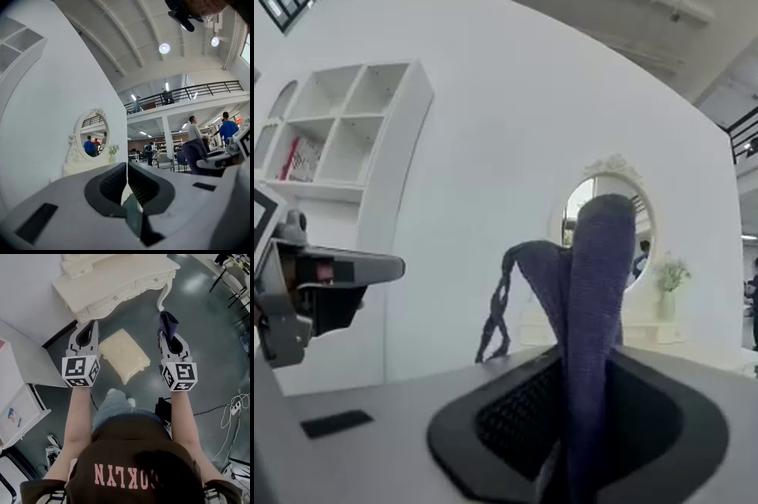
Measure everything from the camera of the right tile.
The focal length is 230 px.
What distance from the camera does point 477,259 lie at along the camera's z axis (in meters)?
1.051

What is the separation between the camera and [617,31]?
307.8 cm

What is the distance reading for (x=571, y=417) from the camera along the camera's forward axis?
9.1 cm

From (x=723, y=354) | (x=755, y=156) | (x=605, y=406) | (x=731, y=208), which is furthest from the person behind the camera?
(x=755, y=156)

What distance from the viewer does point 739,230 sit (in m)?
0.898

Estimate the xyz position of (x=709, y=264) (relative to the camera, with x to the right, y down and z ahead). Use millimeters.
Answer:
(1055, 91, 901)

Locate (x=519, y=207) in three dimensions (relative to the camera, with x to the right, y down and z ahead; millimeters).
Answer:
(58, -201, 1041)

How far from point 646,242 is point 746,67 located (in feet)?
15.903

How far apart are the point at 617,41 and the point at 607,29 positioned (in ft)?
1.211

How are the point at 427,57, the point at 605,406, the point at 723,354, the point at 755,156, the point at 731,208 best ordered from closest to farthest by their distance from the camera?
the point at 605,406 → the point at 723,354 → the point at 731,208 → the point at 427,57 → the point at 755,156

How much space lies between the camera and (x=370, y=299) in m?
0.976

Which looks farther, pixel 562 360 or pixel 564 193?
pixel 564 193

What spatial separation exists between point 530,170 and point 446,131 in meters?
0.481

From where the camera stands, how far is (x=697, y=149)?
0.965 meters

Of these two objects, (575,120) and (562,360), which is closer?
(562,360)

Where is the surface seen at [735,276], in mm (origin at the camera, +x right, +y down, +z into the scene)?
(1267, 178, 877)

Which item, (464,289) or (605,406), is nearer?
(605,406)

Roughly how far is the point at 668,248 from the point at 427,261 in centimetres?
112.6

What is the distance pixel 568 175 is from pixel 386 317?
3.540ft

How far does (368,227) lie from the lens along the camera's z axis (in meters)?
0.903

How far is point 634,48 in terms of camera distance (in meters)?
3.272

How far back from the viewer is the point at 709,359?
568 millimetres

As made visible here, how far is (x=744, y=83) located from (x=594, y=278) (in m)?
5.816
